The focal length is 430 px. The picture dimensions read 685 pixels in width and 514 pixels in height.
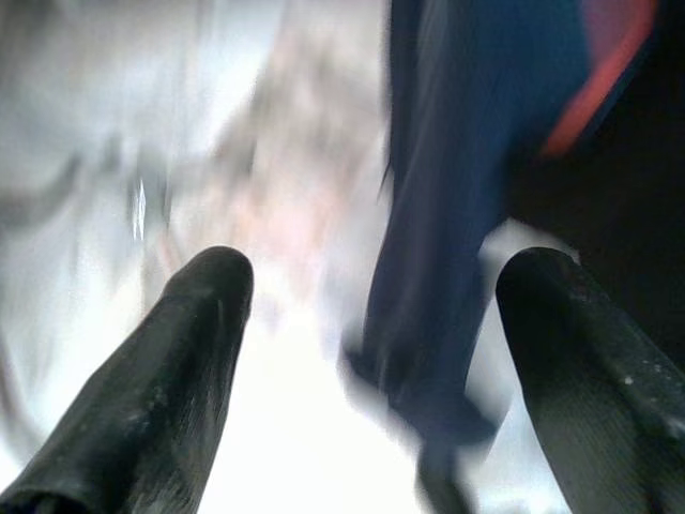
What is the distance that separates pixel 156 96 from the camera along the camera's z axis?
3.034 feet

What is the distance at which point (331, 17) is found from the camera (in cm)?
95.0

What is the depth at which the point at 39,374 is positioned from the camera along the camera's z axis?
78.7cm

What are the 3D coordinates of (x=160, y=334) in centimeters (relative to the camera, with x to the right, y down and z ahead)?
(-2.9, 1.2, 6.5)

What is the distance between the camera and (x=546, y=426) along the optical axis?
7.6 cm

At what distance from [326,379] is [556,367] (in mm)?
662

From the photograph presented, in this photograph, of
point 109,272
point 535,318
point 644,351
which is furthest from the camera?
point 109,272

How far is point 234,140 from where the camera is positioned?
87.2cm

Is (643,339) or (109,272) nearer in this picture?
(643,339)

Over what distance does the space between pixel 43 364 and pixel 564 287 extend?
3.148 ft

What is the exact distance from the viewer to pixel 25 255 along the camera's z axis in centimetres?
84.8

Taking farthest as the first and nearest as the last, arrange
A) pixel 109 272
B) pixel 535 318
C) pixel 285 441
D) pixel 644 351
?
pixel 109 272, pixel 285 441, pixel 535 318, pixel 644 351

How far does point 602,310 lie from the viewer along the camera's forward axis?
71mm

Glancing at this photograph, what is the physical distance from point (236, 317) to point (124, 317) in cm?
81.3

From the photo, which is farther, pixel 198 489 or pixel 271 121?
pixel 271 121

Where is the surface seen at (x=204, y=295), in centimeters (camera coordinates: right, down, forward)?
(-2.5, 0.6, 7.5)

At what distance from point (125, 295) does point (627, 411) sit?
873 mm

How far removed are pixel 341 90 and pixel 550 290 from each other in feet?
2.895

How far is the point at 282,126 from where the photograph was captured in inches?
34.36

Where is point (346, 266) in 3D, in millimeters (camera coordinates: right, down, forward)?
(-3, 14, 768)

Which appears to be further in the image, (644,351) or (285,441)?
(285,441)

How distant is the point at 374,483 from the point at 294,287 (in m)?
0.341

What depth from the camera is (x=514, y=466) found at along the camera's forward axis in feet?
2.078
